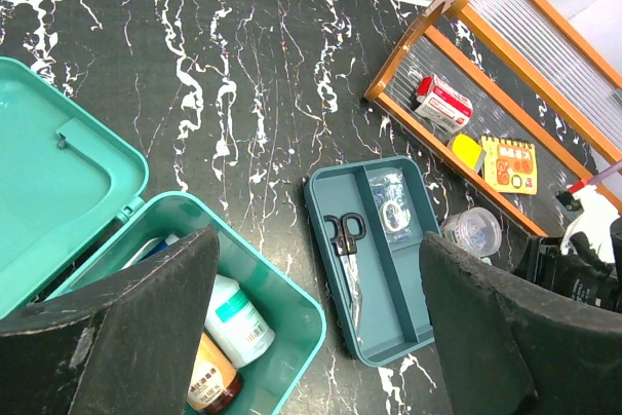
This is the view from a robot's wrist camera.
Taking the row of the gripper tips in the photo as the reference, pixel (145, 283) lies below it.
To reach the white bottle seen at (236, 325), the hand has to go left.
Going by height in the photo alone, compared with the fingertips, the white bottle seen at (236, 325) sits lower.
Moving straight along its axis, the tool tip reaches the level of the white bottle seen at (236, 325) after 1.9 in.
